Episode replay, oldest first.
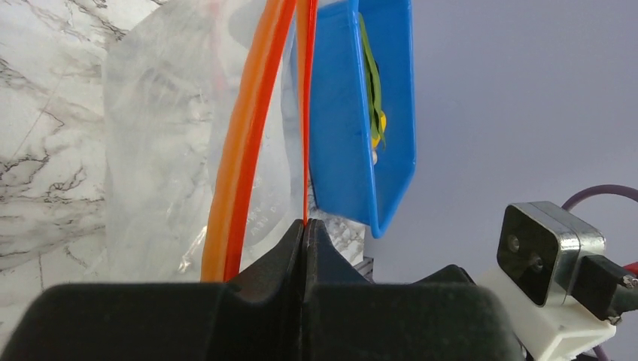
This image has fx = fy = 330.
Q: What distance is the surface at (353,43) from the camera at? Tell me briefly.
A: I'd estimate 41.3cm.
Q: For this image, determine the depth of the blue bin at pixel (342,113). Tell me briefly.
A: That's 47.8cm.
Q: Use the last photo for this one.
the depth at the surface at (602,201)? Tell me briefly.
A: Maybe 65.2cm.
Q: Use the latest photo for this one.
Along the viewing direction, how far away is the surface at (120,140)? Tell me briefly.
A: About 28.1cm from the camera.
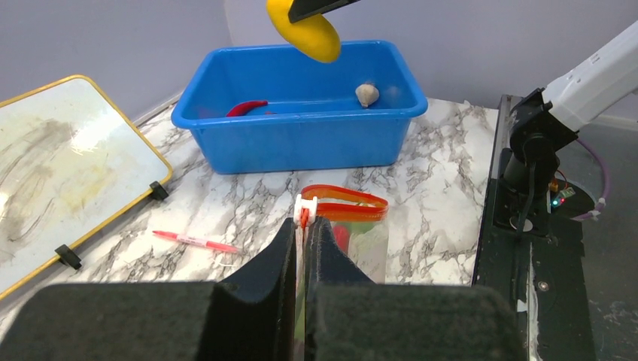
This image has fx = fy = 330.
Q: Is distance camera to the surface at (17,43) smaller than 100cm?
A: Yes.
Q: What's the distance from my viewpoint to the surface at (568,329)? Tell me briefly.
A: Roughly 35.5cm from the viewpoint.
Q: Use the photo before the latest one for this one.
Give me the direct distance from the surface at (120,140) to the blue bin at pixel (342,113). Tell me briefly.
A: Straight line: 29.2cm.
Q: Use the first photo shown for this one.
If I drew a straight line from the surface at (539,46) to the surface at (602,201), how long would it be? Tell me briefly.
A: Close to 36.7cm.
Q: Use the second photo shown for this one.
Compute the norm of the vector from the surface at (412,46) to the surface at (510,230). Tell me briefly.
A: Just about 49.2cm.
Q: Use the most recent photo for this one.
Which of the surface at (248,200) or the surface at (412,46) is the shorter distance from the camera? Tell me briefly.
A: The surface at (248,200), by the look of it.
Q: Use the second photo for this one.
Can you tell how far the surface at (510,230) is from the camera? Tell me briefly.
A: It's 45.9cm away.
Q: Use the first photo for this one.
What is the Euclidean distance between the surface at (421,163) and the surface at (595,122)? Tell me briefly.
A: 37.1cm
